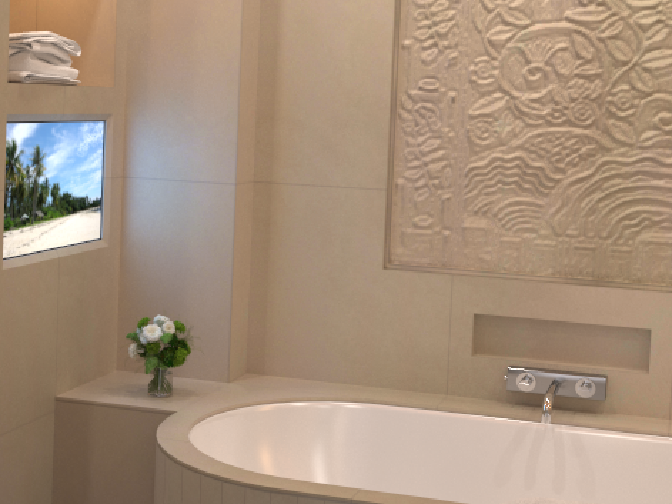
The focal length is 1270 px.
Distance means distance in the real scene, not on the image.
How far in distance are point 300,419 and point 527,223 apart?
2.85 feet

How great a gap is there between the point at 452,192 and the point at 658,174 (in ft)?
1.94

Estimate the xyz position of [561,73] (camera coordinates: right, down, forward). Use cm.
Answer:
(65, -52, 364)

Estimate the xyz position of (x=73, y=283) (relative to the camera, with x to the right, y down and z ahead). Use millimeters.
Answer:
(-752, 89, 3625)

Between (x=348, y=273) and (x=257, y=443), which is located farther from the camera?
(x=348, y=273)

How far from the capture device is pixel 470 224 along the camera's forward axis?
148 inches

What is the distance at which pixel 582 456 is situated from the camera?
3530 millimetres

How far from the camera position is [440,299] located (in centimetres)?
378

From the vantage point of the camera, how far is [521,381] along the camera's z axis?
365 cm

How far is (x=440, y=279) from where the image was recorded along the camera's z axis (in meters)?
3.78

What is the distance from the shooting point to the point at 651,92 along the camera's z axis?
11.7 feet

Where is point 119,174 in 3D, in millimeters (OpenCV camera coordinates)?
(-662, -236, 3846)

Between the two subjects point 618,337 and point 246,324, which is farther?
point 246,324

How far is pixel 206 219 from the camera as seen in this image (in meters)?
3.81

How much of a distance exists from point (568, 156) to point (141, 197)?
1286 millimetres

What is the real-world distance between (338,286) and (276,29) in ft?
2.65

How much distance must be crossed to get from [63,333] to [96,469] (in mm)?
388

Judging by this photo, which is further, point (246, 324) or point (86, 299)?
point (246, 324)

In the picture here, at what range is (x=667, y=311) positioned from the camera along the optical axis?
3602mm

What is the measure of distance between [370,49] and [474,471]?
1.26m

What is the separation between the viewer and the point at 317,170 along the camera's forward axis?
152 inches
